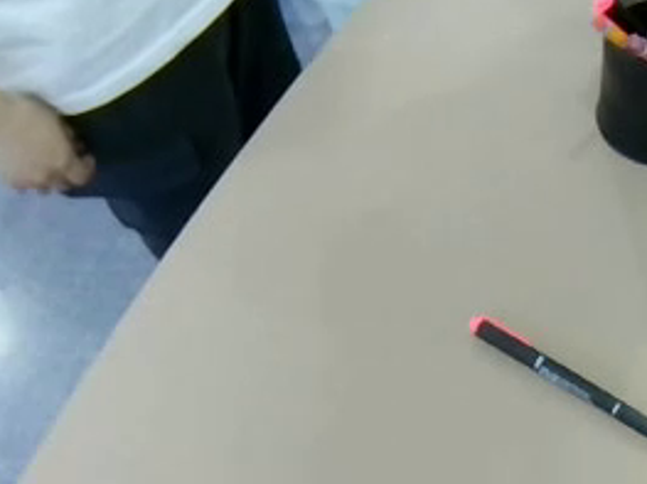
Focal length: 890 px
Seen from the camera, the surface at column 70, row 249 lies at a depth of 1.87 m.
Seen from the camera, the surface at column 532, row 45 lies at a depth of 0.62 m.
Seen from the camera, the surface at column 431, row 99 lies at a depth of 0.62 m.
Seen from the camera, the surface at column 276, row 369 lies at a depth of 0.55 m.
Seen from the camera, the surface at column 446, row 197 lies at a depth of 0.58 m.
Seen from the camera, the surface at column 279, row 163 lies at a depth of 0.62 m.
